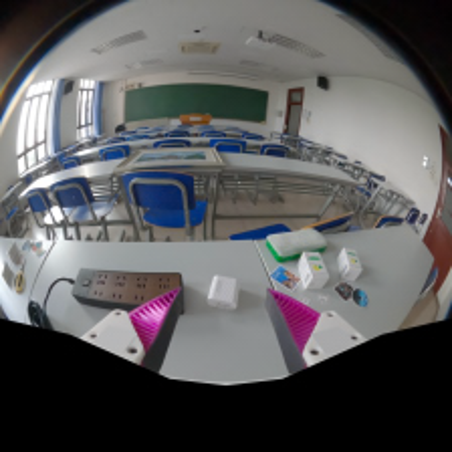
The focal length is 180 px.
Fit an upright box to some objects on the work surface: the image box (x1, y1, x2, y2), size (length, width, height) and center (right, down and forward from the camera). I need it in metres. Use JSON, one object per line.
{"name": "small white box", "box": [208, 274, 238, 309], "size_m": [0.049, 0.048, 0.029], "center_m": [-0.003, 0.117, 0.292]}
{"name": "small white box", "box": [299, 252, 329, 289], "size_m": [0.070, 0.043, 0.047], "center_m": [0.179, 0.097, 0.333]}

